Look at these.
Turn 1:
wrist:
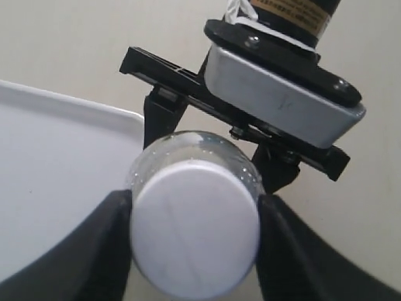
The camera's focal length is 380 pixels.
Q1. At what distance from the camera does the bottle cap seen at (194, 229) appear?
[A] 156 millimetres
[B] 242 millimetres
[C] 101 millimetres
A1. [C]

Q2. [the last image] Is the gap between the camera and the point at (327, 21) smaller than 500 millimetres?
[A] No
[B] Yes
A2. [B]

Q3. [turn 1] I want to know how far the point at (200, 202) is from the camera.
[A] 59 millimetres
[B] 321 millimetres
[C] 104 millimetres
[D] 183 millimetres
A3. [C]

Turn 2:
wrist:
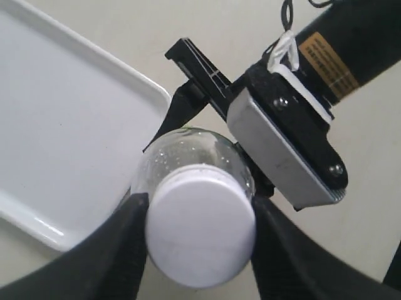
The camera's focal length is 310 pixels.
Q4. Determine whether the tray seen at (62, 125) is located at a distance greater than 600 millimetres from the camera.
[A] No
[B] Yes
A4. [A]

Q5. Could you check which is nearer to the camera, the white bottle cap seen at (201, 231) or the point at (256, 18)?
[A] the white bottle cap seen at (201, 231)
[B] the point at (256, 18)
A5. [A]

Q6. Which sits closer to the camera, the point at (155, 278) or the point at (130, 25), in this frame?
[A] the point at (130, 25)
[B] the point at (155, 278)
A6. [B]

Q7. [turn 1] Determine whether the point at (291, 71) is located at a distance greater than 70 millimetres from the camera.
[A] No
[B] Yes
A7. [B]

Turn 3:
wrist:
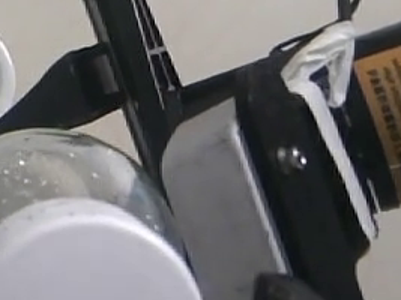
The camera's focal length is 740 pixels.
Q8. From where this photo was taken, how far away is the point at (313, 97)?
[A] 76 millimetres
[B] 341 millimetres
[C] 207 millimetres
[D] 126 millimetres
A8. [C]

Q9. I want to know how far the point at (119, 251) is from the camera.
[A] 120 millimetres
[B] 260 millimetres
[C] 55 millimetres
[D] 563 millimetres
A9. [A]

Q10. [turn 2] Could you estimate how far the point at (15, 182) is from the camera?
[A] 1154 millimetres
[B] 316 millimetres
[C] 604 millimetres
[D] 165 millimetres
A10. [B]

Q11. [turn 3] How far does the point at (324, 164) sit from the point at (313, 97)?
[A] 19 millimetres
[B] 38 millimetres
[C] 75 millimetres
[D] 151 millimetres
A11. [A]

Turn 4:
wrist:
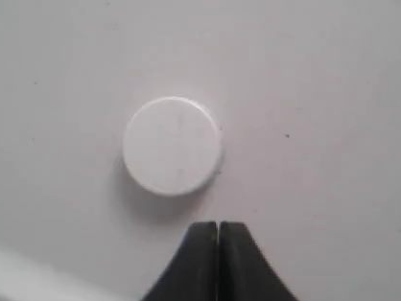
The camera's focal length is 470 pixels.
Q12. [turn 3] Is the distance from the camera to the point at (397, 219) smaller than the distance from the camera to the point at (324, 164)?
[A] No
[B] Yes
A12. [A]

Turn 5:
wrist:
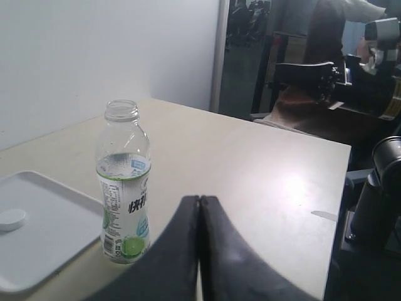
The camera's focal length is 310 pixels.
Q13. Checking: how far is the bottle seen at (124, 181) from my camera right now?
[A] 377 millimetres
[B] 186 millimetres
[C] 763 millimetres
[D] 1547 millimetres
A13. [A]

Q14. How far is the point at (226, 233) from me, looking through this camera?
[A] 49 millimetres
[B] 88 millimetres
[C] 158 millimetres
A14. [B]

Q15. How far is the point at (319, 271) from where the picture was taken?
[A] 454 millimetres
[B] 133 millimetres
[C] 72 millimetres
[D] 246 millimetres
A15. [A]

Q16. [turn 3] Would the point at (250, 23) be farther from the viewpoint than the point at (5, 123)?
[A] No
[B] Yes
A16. [B]

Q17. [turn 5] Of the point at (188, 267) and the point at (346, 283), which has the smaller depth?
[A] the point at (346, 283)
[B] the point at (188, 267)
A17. [B]

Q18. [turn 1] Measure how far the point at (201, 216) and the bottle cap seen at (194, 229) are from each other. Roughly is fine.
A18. 4 millimetres

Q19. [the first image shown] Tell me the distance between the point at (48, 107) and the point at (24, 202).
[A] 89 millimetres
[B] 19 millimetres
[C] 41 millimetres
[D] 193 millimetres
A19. [A]

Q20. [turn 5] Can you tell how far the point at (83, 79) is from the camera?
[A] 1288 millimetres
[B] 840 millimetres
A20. [B]

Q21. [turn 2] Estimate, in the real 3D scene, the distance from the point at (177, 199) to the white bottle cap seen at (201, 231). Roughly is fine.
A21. 13 millimetres

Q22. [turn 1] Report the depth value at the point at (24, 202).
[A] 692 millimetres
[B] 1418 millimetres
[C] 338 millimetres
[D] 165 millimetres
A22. [C]

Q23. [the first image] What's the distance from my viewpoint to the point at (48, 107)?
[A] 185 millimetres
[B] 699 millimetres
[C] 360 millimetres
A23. [C]

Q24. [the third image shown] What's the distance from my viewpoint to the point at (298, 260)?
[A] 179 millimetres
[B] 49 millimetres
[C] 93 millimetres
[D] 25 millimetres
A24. [A]

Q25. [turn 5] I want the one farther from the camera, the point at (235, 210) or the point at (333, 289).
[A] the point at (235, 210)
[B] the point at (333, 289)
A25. [A]

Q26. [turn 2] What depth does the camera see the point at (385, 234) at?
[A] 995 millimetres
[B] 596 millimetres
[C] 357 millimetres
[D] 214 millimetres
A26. [C]

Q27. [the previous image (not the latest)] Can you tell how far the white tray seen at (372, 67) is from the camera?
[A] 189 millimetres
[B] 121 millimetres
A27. [A]

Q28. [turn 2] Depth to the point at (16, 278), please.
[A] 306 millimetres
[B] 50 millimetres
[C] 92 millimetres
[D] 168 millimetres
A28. [A]

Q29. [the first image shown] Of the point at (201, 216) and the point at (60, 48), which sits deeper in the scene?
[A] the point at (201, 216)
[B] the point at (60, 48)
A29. [B]

